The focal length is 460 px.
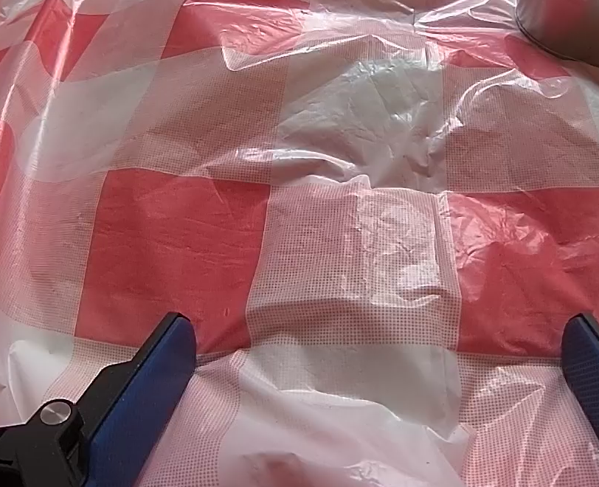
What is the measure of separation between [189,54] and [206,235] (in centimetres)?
8.3

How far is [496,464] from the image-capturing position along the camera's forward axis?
0.086 meters

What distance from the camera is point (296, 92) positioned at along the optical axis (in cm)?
15.6

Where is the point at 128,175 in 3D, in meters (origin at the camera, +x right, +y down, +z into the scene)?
(-0.058, -0.021, 0.145)

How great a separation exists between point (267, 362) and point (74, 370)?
56 mm

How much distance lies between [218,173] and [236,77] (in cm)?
4.2

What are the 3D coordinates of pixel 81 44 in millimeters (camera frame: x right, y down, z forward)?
(-114, -95, 195)

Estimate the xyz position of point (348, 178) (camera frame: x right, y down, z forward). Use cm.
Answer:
(1.5, -2.0, 13.9)

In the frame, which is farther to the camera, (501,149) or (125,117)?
(125,117)

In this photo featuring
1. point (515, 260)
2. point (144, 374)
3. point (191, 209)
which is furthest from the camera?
point (191, 209)

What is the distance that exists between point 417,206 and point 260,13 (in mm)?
114

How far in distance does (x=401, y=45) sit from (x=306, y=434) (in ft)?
0.486

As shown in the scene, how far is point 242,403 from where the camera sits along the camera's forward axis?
0.332ft

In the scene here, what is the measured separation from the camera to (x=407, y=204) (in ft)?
0.429

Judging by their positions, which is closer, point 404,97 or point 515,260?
point 515,260

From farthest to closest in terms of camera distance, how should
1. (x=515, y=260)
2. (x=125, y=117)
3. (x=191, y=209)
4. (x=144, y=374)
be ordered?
(x=125, y=117), (x=191, y=209), (x=515, y=260), (x=144, y=374)

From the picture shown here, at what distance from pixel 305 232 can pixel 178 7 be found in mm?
131

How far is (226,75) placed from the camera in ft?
0.523

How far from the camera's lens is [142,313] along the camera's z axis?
0.120 metres

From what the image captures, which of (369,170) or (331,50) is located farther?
(331,50)

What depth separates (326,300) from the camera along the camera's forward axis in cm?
11.7

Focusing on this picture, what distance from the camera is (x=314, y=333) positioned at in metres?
0.113

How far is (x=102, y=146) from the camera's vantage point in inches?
6.09
